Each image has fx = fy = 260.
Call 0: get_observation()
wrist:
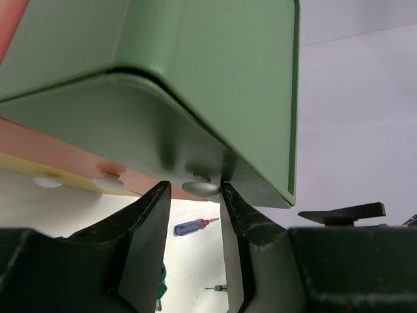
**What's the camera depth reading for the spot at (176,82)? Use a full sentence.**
Measured from the camera, the spot at (176,82) is 6.6cm away.

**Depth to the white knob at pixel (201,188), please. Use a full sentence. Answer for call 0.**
From where the picture was taken, the white knob at pixel (201,188) is about 13.8cm away.

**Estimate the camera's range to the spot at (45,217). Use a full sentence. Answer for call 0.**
From where the picture was taken, the spot at (45,217) is about 24.8cm away.

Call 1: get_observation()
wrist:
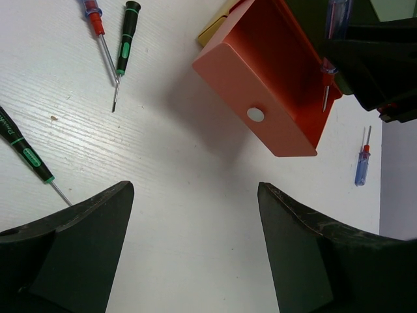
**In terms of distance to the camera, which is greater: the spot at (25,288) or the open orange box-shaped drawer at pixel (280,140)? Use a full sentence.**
Of the spot at (25,288) and the open orange box-shaped drawer at pixel (280,140), the one farther from the camera is the open orange box-shaped drawer at pixel (280,140).

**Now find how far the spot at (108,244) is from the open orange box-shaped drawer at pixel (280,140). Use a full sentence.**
The distance separating the open orange box-shaped drawer at pixel (280,140) and the spot at (108,244) is roughly 26.5cm.

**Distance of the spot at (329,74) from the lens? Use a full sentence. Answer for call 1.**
The picture puts the spot at (329,74) at a depth of 28.0cm.

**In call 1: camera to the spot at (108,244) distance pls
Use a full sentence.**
The camera's distance to the spot at (108,244) comes out to 11.4cm.

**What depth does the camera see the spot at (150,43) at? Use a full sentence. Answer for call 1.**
The camera's distance to the spot at (150,43) comes out to 35.2cm.

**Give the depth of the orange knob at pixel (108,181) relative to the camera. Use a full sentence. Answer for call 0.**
The orange knob at pixel (108,181) has a depth from the camera of 17.3cm.

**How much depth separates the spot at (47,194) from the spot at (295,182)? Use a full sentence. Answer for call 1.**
The additional distance from the camera to the spot at (295,182), beyond the spot at (47,194), is 25.2cm.

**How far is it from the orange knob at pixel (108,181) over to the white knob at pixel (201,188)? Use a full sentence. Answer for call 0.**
Going straight from the orange knob at pixel (108,181) to the white knob at pixel (201,188) covers 7.2cm.

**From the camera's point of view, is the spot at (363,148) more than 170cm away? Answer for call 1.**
no

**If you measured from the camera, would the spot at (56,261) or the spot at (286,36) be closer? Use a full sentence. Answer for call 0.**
Between the spot at (56,261) and the spot at (286,36), the one closer to the camera is the spot at (56,261).

